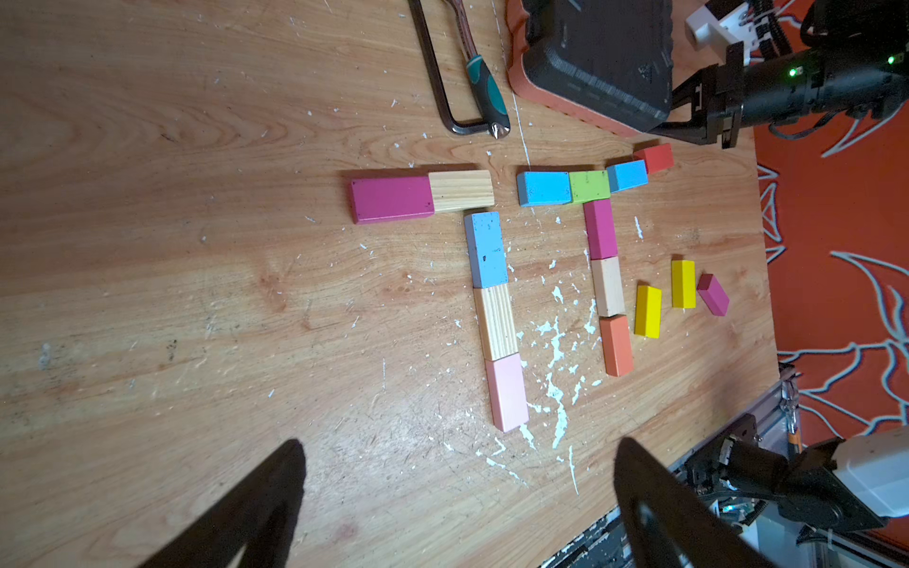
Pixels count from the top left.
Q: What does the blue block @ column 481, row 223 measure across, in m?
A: about 0.032 m
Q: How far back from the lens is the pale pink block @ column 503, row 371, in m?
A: about 0.280 m
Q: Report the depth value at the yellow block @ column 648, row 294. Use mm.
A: about 382 mm
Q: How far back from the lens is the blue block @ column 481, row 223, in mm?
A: about 272 mm
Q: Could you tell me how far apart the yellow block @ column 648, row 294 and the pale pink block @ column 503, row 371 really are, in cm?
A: about 22.2 cm
